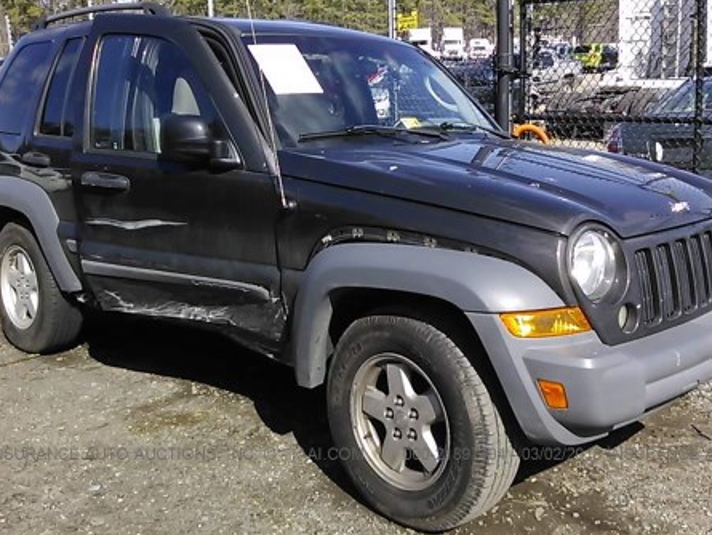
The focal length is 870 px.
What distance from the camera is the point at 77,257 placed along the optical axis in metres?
4.64

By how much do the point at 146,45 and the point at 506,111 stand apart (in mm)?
3559

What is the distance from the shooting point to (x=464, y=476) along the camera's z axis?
303cm

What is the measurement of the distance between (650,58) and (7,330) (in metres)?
9.69

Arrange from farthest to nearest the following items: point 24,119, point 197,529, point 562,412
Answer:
1. point 24,119
2. point 197,529
3. point 562,412

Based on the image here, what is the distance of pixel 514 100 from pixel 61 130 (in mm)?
4123

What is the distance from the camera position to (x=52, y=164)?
15.5 ft

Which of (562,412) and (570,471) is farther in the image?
(570,471)

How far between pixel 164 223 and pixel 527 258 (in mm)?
1857

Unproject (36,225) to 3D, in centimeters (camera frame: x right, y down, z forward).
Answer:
(-176, -23, 487)

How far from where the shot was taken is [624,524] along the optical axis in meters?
3.31

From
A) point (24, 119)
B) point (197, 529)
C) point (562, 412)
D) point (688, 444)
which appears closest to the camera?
point (562, 412)

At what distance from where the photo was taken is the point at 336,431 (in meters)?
3.45

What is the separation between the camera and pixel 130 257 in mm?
4252

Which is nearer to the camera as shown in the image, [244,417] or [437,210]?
[437,210]

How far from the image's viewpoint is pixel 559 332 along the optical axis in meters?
2.87

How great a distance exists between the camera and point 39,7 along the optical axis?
55.3 metres

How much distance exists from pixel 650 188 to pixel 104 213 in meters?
2.59

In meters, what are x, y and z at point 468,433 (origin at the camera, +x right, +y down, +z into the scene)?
(0.39, 0.57, 3.00)

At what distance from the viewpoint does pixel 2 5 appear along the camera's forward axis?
2168 inches

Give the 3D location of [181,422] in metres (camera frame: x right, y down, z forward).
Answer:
(-0.86, 0.76, 4.34)

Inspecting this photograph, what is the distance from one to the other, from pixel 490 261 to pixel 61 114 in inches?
112

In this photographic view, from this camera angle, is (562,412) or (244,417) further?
(244,417)
